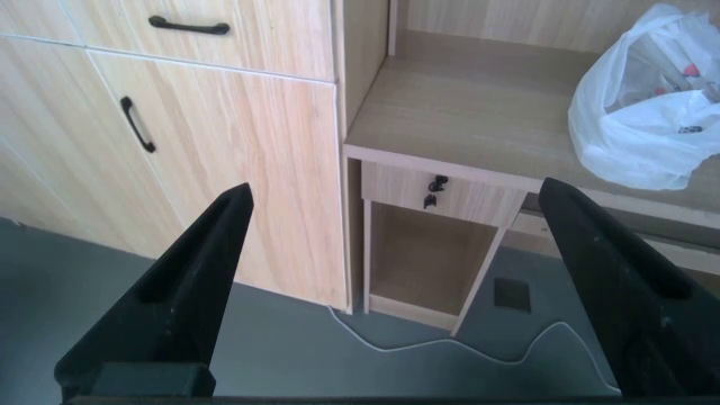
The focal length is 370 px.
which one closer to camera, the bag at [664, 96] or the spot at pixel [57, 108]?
The bag at [664, 96].

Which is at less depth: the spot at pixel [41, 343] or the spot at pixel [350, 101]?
The spot at pixel [350, 101].

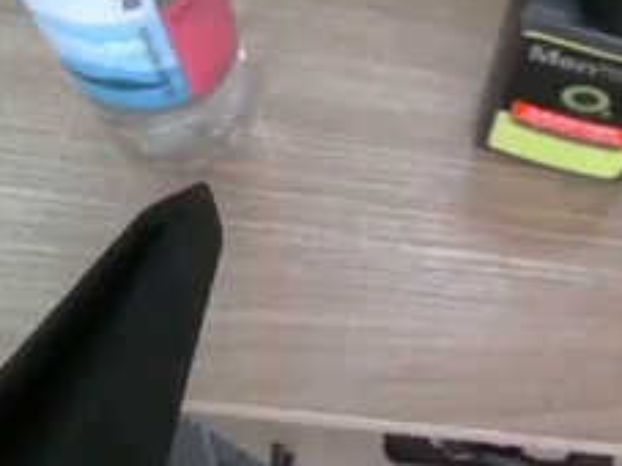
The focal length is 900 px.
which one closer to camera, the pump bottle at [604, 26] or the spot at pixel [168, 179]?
The pump bottle at [604, 26].

